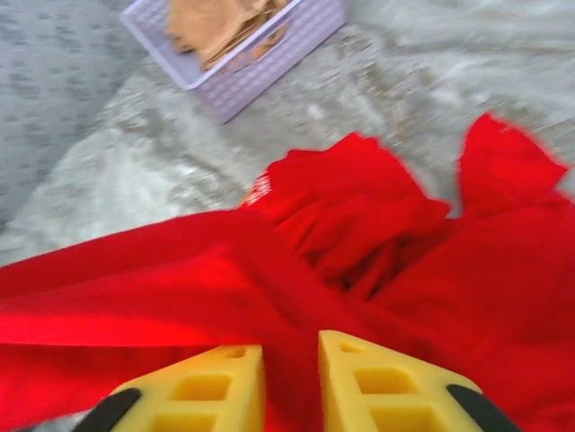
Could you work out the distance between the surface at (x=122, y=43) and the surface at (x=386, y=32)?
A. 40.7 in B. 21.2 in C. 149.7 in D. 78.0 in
B
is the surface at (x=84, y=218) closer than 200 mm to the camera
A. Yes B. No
B
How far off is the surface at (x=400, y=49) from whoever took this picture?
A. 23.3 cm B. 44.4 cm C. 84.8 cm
B
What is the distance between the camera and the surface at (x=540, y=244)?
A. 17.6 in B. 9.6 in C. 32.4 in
B
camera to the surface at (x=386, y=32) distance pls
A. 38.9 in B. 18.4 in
B
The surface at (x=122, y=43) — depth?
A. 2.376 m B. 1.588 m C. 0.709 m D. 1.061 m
C
